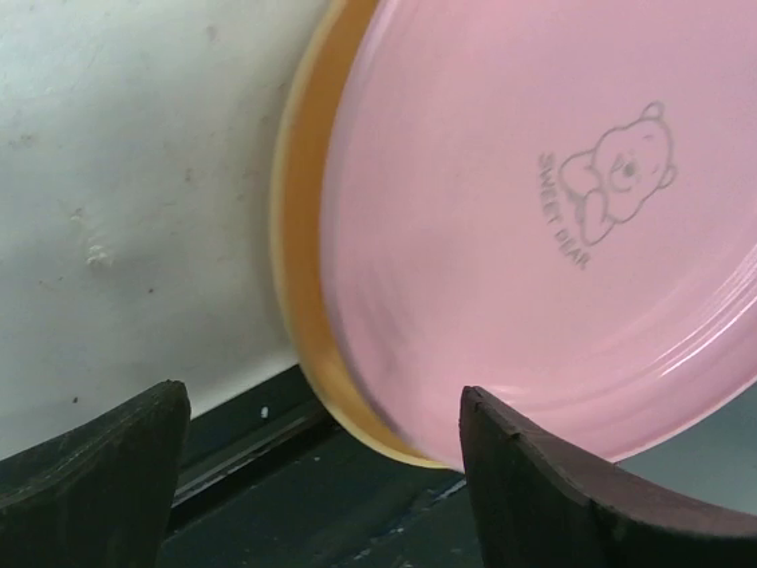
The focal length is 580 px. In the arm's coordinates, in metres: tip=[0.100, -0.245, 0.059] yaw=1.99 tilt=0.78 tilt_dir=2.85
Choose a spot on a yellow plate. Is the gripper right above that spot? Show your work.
Yellow plate: at (323, 67)
Going straight down, the gripper lands at: (241, 337)
Error right in the image ≈ 0.019 m
Error up in the image ≈ 0.081 m
Image right, in the arm's axes = (cos(yaw), sin(yaw)) = (cos(1.99), sin(1.99)) = (-0.407, 0.913)
Image up, in the arm's axes = (-sin(yaw), cos(yaw)) = (-0.913, -0.407)
Move = error right · image right + error up · image up = 0.019 · (-0.407, 0.913) + 0.081 · (-0.913, -0.407) = (-0.082, -0.016) m
New position = tip + move = (0.100, -0.245) + (-0.082, -0.016) = (0.018, -0.261) m
Distance to move = √((-0.082)² + (-0.016)²) = 0.084 m
Lined up (within 0.02 m)? 0.084 ≥ 0.02, so no
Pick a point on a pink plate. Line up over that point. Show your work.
Pink plate: at (619, 190)
Going straight down, the gripper lands at: (241, 337)
Error right in the image ≈ 0.105 m
Error up in the image ≈ 0.047 m
Image right, in the arm's axes = (cos(yaw), sin(yaw)) = (cos(1.99), sin(1.99)) = (-0.407, 0.913)
Image up, in the arm's axes = (-sin(yaw), cos(yaw)) = (-0.913, -0.407)
Move = error right · image right + error up · image up = 0.105 · (-0.407, 0.913) + 0.047 · (-0.913, -0.407) = (-0.086, 0.077) m
New position = tip + move = (0.100, -0.245) + (-0.086, 0.077) = (0.014, -0.168) m
Distance to move = √((-0.086)² + 0.077²) = 0.115 m
Lined up before moving (within 0.02 m)? 0.115 ≥ 0.02, so no
